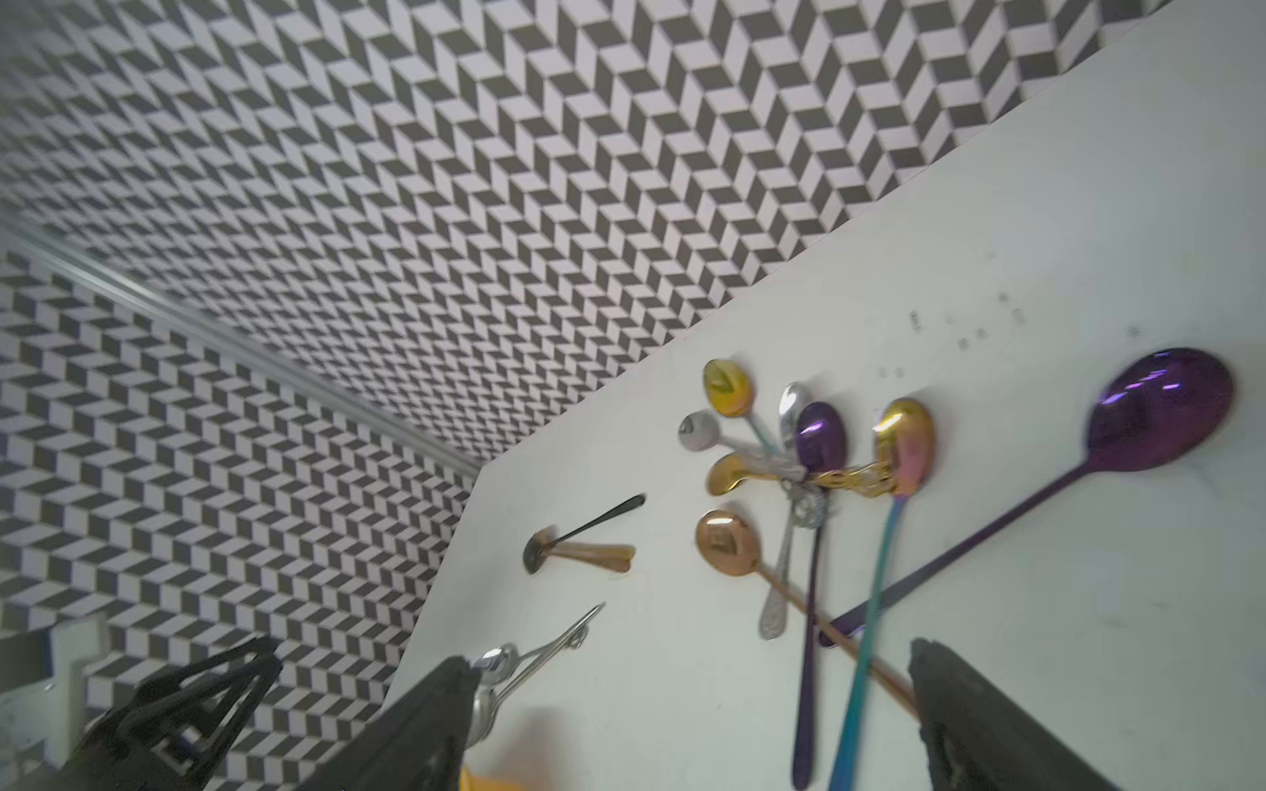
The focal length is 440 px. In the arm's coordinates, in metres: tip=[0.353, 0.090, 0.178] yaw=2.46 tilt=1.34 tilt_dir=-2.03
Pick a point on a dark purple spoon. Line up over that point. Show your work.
Dark purple spoon: pixel (1162, 407)
Where the gripper would land: (950, 776)
Offset right in the image: about 0.134 m
Offset up in the image: about 0.103 m
Image right, in the arm's axes = (cos(yaw), sin(yaw)) = (cos(2.46), sin(2.46)) = (-0.777, 0.630)
Image up, in the arm's axes = (-sin(yaw), cos(yaw)) = (-0.630, -0.777)
Move = offset right * image right + offset up * image up = 0.134 * (-0.777, 0.630) + 0.103 * (-0.630, -0.777) = (-0.169, 0.004) m
New position = tip + move = (0.353, 0.090) + (-0.169, 0.004) = (0.184, 0.094) m
Length of the move = sqrt((-0.169)^2 + 0.004^2) = 0.169 m
Lined up before the move (within 0.02 m)? 0.169 >= 0.02, so no
